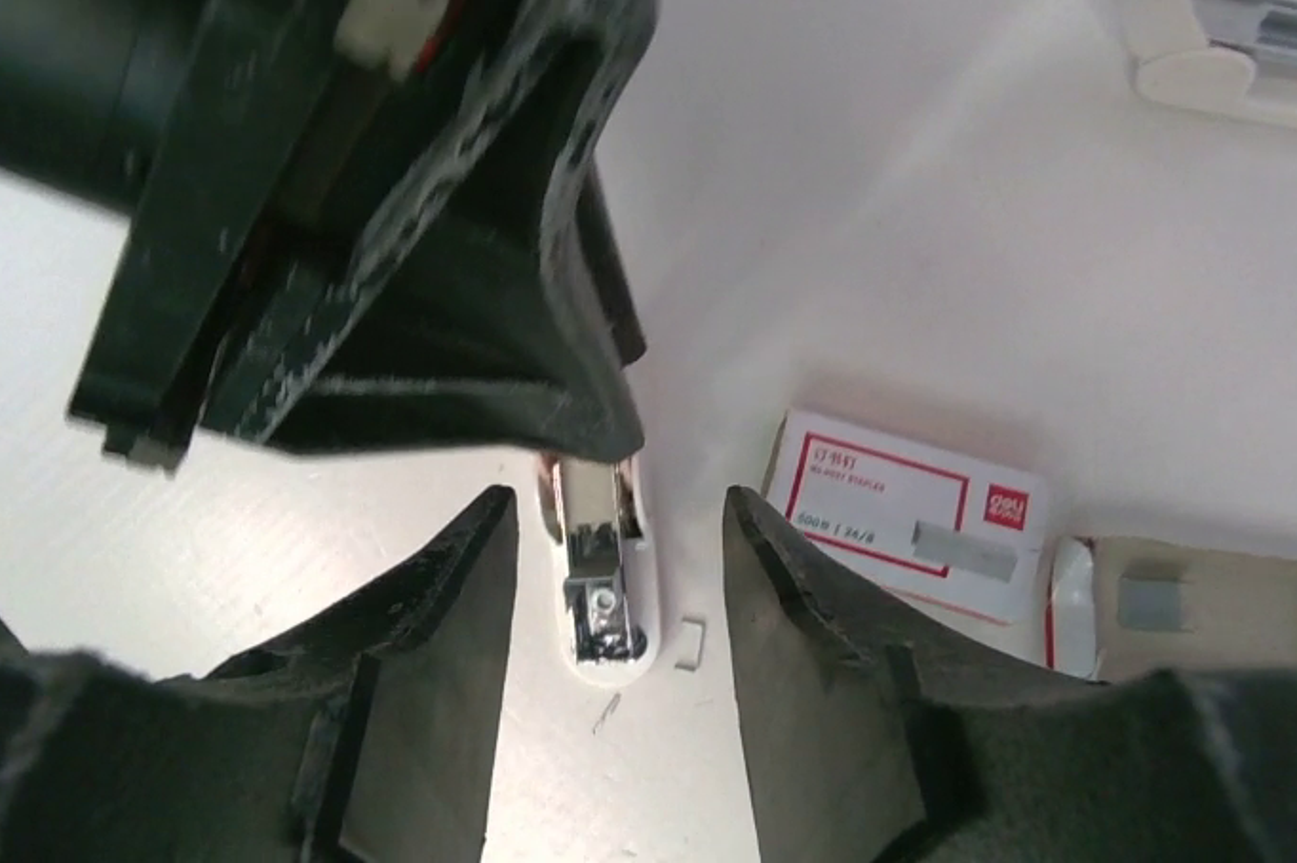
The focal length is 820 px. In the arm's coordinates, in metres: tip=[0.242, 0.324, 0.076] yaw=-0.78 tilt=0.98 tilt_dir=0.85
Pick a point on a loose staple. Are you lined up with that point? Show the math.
Loose staple: pixel (691, 643)
Spot straight below the gripper: (644, 493)
Error right in the image ≈ 0.013 m
Error up in the image ≈ -0.040 m
Image right, in the arm's axes = (cos(yaw), sin(yaw)) = (cos(-0.78), sin(-0.78)) = (0.711, -0.703)
Image up, in the arm's axes = (-sin(yaw), cos(yaw)) = (0.703, 0.711)
Move = error right × image right + error up × image up = 0.013 × (0.711, -0.703) + (-0.040) × (0.703, 0.711) = (-0.019, -0.038) m
New position = tip + move = (0.242, 0.324) + (-0.019, -0.038) = (0.223, 0.286) m
Distance to move = √((-0.019)² + (-0.038)²) = 0.042 m
Lined up (within 0.02 m)? 0.042 ≥ 0.02, so no
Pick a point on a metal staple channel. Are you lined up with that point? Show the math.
Metal staple channel: pixel (601, 580)
Spot straight below the gripper: (644, 493)
Error right in the image ≈ -0.011 m
Error up in the image ≈ -0.023 m
Image right, in the arm's axes = (cos(yaw), sin(yaw)) = (cos(-0.78), sin(-0.78)) = (0.711, -0.703)
Image up, in the arm's axes = (-sin(yaw), cos(yaw)) = (0.703, 0.711)
Move = error right × image right + error up × image up = -0.011 × (0.711, -0.703) + (-0.023) × (0.703, 0.711) = (-0.024, -0.009) m
New position = tip + move = (0.242, 0.324) + (-0.024, -0.009) = (0.218, 0.315) m
Distance to move = √((-0.024)² + (-0.009)²) = 0.026 m
Lined up (within 0.02 m)? 0.026 ≥ 0.02, so no
